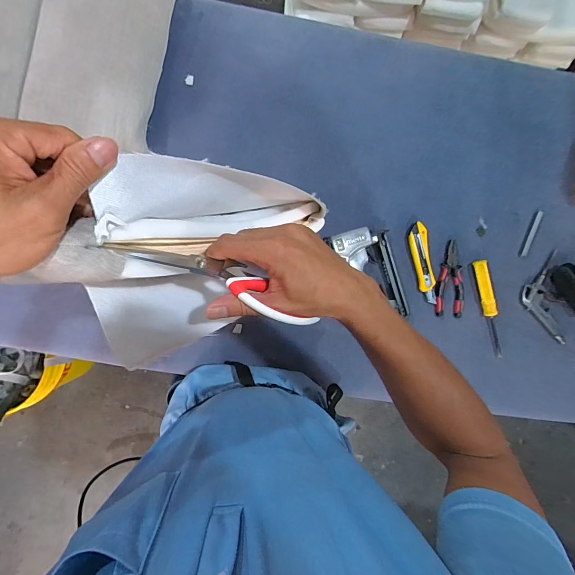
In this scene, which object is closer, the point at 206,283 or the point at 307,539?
the point at 307,539

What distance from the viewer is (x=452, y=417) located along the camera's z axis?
0.970 ft

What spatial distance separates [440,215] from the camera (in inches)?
25.74

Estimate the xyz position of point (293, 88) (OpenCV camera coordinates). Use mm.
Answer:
(13, -411, 651)

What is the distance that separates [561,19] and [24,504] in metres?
2.746

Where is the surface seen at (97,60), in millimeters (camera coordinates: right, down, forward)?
(-339, -406, 563)

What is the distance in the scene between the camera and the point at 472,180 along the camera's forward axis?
67.0 cm

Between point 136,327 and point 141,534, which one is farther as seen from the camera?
point 136,327

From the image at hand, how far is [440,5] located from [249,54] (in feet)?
2.718

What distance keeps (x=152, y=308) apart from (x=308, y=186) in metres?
0.457

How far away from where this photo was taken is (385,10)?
1.065 meters

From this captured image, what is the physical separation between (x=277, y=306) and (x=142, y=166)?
14.9 cm

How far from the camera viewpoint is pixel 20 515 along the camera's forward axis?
1.249 metres

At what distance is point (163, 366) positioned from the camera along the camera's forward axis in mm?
615

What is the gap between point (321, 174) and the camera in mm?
655

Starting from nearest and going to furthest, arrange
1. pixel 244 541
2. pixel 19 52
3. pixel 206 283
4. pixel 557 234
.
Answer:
pixel 244 541, pixel 206 283, pixel 19 52, pixel 557 234

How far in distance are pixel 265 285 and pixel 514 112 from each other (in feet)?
2.646

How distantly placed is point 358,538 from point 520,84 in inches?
37.64

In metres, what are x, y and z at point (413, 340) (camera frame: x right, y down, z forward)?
(0.119, 0.050, 0.296)

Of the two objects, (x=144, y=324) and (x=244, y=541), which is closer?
(x=244, y=541)

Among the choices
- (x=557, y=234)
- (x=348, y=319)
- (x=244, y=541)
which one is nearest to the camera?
(x=244, y=541)

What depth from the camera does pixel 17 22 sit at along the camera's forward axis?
0.558 metres

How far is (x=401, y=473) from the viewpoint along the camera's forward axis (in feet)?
4.214
